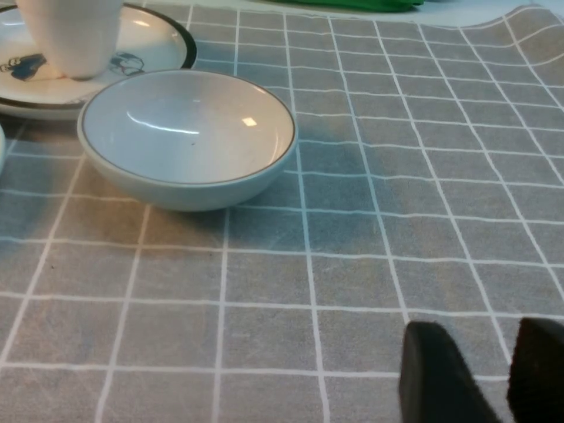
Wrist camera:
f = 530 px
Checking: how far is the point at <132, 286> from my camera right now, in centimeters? 26.4 cm
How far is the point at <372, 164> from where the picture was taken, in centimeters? 35.9 cm
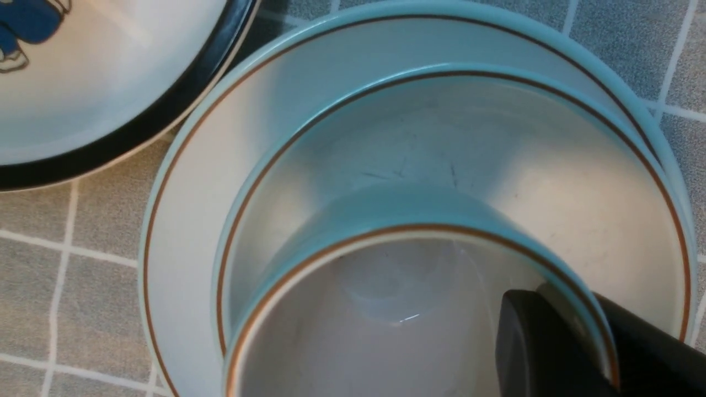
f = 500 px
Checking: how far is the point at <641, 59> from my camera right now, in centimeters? 16.1 cm
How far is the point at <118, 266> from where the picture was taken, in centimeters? 17.0 cm
